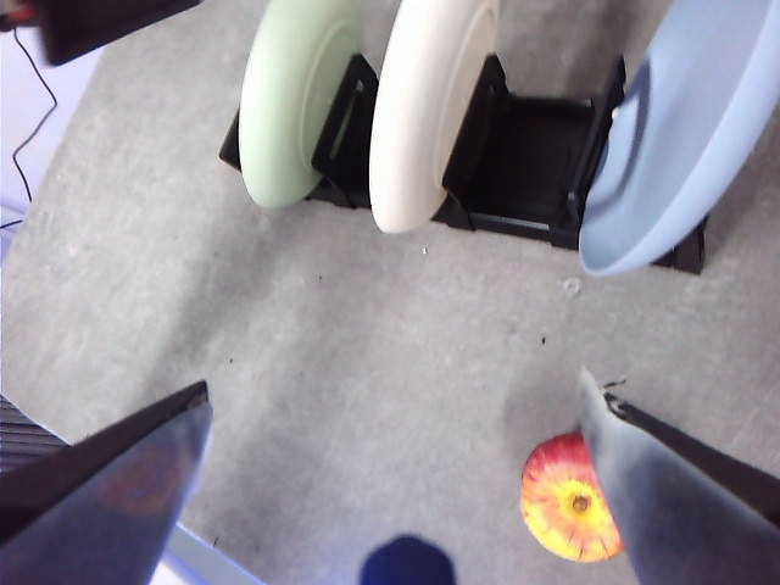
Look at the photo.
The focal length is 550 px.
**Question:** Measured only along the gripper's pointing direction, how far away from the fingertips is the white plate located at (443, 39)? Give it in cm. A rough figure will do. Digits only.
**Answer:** 23

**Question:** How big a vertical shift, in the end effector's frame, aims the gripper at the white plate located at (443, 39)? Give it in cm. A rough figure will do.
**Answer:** up by 9

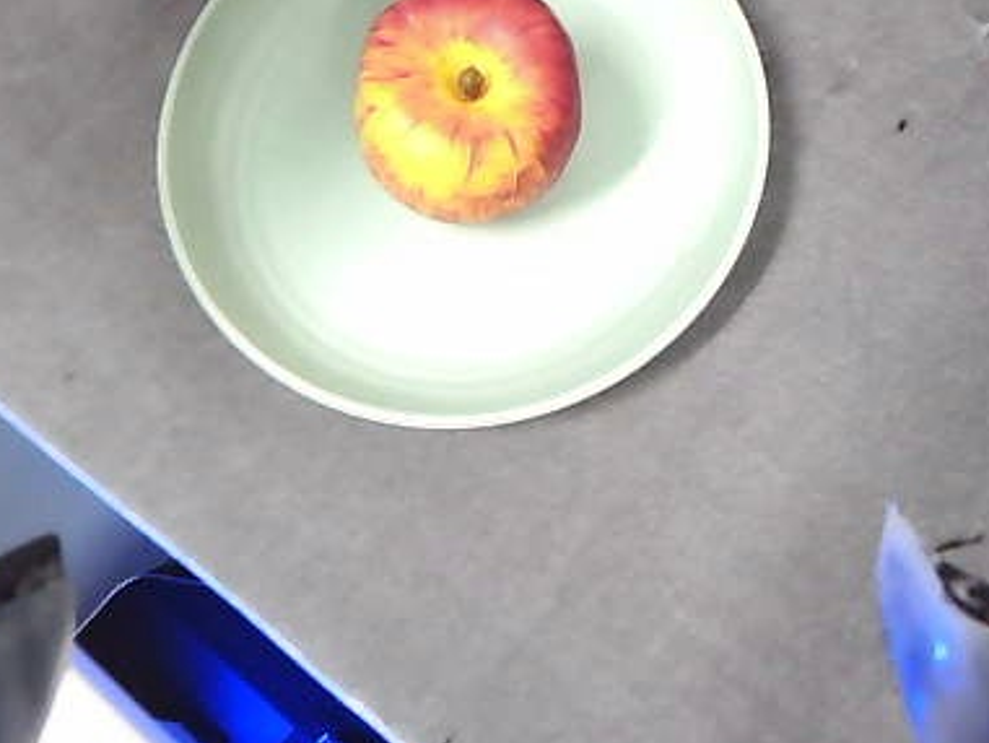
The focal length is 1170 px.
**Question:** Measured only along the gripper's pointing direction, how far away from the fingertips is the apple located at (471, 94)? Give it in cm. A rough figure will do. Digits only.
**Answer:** 23

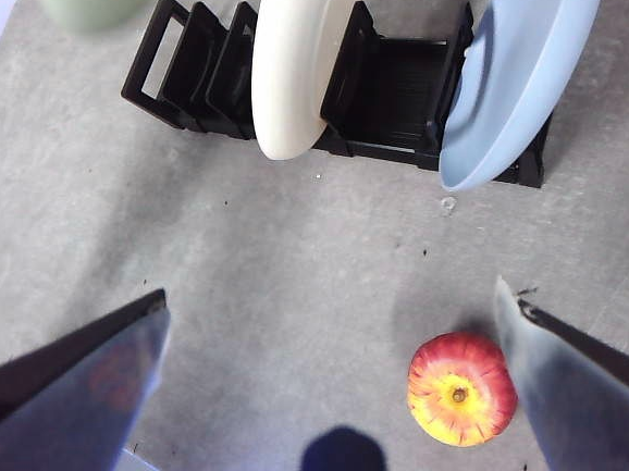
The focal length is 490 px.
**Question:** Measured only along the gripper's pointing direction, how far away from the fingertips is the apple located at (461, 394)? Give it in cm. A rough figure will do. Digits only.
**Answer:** 13

